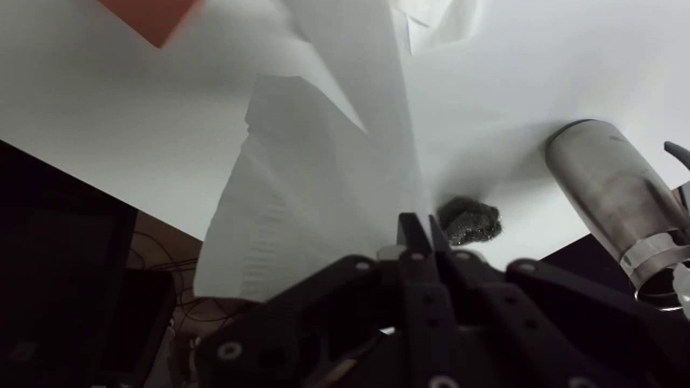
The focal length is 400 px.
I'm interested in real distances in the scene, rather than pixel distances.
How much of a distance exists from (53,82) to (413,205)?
0.538 meters

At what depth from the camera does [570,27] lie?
45.5cm

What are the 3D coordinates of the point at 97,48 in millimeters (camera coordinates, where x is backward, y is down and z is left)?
(-477, -178, 300)

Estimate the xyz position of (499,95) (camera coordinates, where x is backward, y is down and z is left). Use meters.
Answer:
(-0.512, -0.130, -0.198)

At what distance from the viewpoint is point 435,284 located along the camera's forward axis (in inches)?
4.13

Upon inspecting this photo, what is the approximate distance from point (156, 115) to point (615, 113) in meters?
0.618

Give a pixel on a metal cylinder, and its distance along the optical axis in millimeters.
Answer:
[608,184], 462 millimeters

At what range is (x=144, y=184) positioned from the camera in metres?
0.618

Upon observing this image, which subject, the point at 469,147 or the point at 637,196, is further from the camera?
the point at 469,147

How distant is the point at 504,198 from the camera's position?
632mm

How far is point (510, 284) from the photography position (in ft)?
0.347

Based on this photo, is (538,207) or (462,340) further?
(538,207)

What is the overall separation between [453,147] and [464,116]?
0.172 feet

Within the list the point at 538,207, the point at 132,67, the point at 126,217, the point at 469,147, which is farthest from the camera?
the point at 126,217

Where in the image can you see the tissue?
(323, 184)

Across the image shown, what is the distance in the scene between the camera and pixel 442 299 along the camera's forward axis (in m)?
0.097

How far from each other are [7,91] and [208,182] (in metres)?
0.271

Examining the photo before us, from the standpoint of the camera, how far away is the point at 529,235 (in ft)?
2.266

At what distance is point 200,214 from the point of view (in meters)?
0.659
